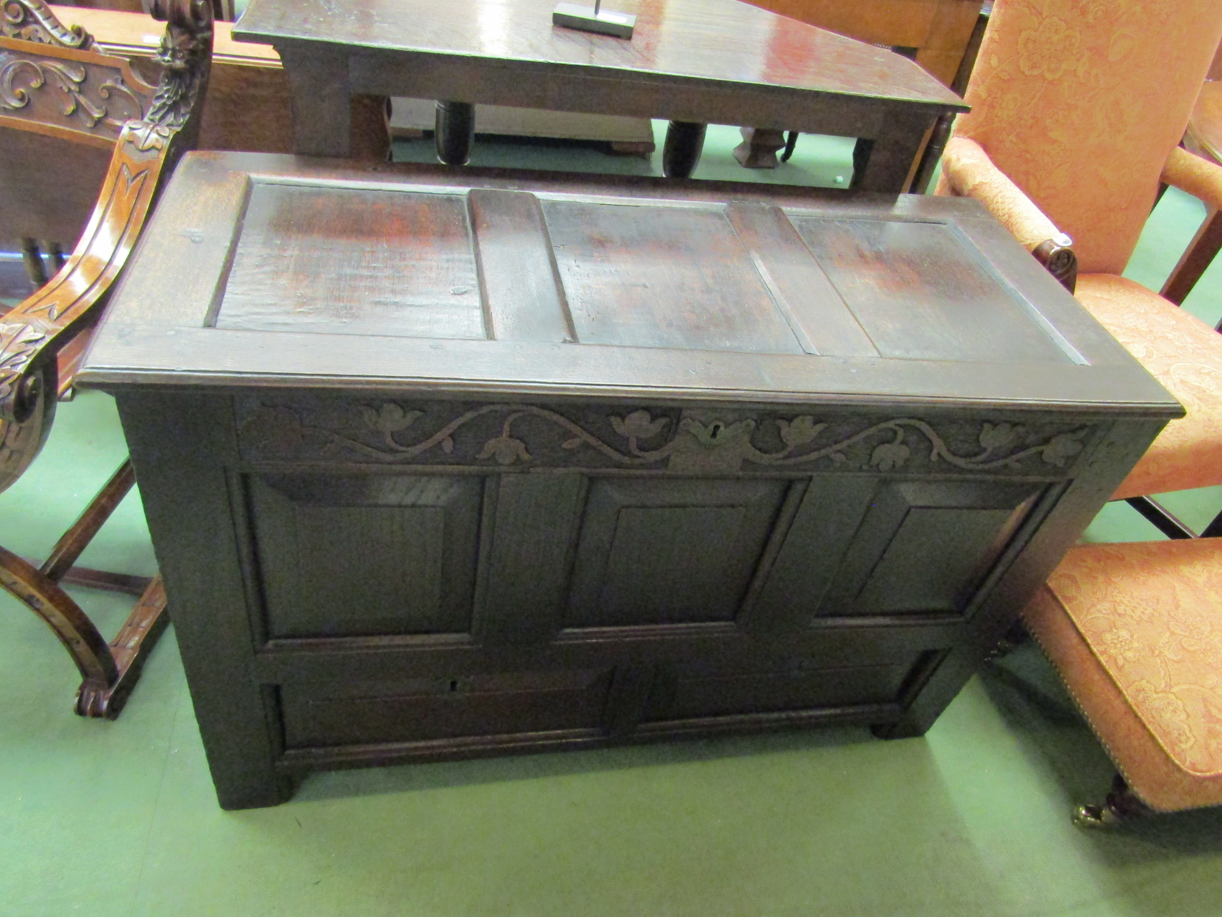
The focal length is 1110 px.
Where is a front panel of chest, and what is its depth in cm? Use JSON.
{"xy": [628, 517], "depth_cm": 130.5}
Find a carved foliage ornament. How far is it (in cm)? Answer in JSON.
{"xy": [652, 445], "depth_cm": 121.7}
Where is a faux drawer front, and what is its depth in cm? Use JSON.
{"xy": [444, 708], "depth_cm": 151.7}
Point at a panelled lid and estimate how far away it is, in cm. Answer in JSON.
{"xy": [594, 292], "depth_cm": 128.8}
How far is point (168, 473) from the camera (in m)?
1.143
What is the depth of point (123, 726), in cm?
160.5
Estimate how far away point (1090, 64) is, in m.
1.949
